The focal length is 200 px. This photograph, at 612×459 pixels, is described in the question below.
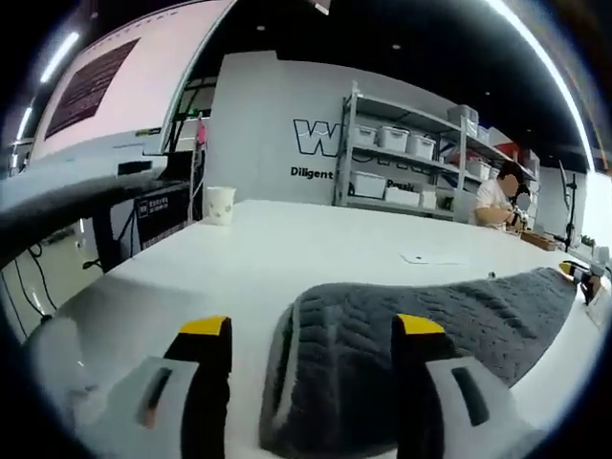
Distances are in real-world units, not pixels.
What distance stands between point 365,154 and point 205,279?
2648mm

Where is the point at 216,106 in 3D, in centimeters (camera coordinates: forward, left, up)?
(207.7, 121.6, 160.2)

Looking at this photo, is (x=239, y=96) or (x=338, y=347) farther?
(x=239, y=96)

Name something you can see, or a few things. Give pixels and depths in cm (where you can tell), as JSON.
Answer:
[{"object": "white sheet", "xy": [432, 257], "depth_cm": 35.6}, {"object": "paper cup", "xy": [220, 204], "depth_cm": 42.7}, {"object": "white table", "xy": [287, 249], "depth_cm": 34.1}, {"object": "dark grey folded towel", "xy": [486, 325]}]

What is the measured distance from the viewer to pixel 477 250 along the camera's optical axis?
43.8cm

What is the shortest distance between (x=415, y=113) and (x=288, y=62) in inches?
70.88

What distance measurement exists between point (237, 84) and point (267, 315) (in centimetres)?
287.0

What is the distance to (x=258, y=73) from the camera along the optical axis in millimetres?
2039

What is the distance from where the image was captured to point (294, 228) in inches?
18.92

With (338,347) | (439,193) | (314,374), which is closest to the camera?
(314,374)

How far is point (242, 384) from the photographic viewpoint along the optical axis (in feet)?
0.31

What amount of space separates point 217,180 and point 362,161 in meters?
1.92

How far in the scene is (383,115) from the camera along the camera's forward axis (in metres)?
2.20

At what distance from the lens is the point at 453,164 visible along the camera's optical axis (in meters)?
2.22

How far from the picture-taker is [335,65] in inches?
83.93

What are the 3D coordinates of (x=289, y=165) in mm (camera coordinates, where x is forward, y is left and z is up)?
(2495, 262, 812)

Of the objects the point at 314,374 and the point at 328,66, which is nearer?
the point at 314,374

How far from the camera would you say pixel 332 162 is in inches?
98.90
